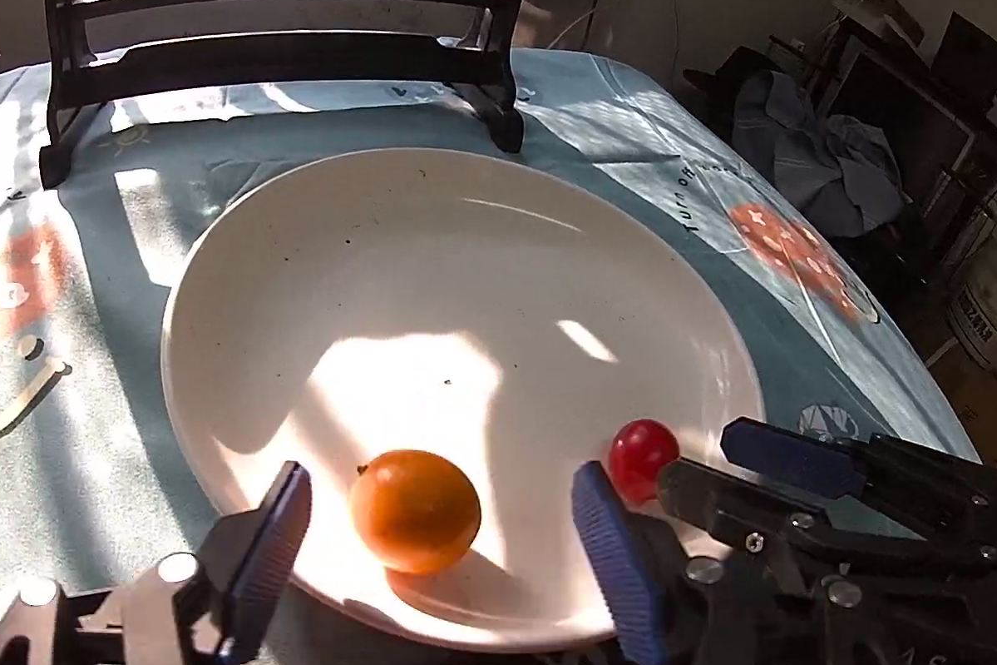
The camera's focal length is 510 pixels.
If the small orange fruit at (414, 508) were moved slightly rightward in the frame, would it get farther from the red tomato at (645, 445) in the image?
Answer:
no
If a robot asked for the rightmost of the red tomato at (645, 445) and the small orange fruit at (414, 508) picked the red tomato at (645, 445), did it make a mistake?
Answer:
no
